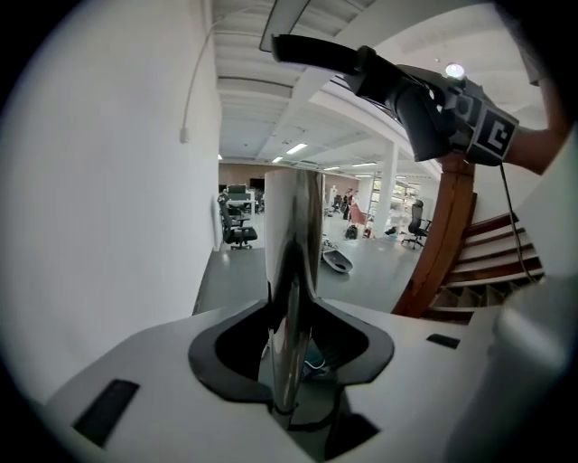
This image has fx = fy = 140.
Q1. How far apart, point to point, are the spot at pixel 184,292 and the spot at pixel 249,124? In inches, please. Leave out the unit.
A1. 154.1

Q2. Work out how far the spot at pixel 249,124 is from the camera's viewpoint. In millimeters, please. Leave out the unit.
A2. 2904

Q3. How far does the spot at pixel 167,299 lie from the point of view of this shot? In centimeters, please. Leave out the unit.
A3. 56.0

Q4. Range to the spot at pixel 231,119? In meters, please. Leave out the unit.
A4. 2.585

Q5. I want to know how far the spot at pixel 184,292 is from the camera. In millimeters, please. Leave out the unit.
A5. 796

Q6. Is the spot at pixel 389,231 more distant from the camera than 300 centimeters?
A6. Yep

